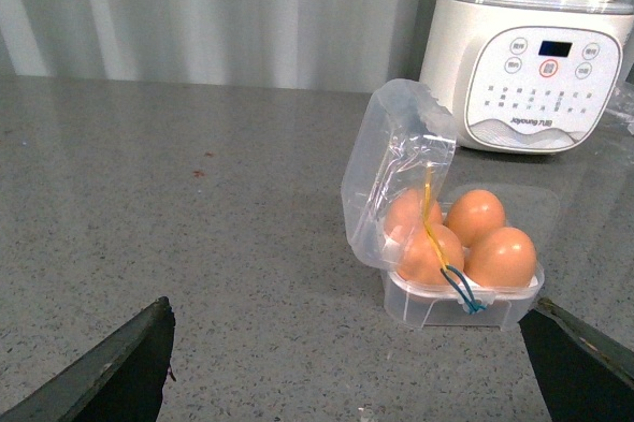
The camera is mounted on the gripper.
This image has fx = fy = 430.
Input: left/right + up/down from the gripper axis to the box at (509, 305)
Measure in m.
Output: right 0.111 meters and down 0.101 meters
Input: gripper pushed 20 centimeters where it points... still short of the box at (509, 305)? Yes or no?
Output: no
